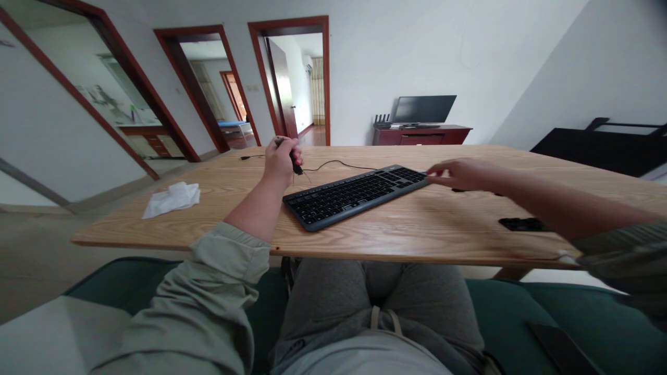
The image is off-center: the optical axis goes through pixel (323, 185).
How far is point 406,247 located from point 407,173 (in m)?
0.320

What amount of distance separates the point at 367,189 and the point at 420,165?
32.0 centimetres

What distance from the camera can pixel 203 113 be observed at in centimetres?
245.3

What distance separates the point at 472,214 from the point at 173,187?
76.4 centimetres

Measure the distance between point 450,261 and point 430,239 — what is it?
4.5cm

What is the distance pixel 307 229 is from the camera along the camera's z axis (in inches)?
12.02

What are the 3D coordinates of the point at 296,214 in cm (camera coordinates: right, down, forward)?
(-5.5, 8.0, 33.3)

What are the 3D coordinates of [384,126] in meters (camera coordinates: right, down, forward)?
(0.865, -1.098, 2.261)

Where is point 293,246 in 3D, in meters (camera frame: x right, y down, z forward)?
(-0.051, 0.140, 0.277)

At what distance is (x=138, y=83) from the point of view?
173.4 cm

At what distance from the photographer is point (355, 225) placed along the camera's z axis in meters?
0.315

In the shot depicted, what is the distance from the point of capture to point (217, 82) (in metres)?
4.669

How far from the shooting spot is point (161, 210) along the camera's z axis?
1.248 ft

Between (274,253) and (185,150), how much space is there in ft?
10.730

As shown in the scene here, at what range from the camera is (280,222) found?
33.0 centimetres

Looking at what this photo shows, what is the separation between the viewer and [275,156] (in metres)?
0.270

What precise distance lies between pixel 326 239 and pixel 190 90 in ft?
10.719

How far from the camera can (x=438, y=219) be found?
12.92 inches
